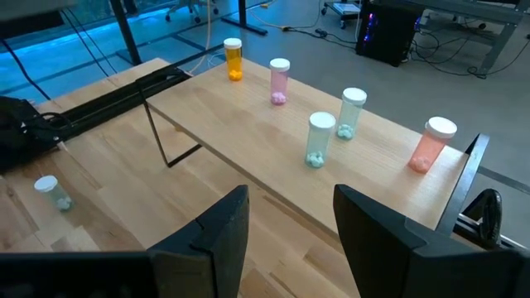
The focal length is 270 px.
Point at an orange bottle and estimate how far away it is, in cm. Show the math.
Position in the image: (234, 60)
Endpoints: (232, 38), (234, 80)
Apparent size = √((234 − 232)² + (80 − 38)²) = 42 px
True size ≈ 6.5 cm
Distance from the camera = focal length × true size ÷ apparent size = 270 × 6.5 ÷ 42 = 41.8 cm
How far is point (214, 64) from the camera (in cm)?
255.4
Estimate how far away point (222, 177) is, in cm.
48.9
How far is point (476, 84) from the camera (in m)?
2.348
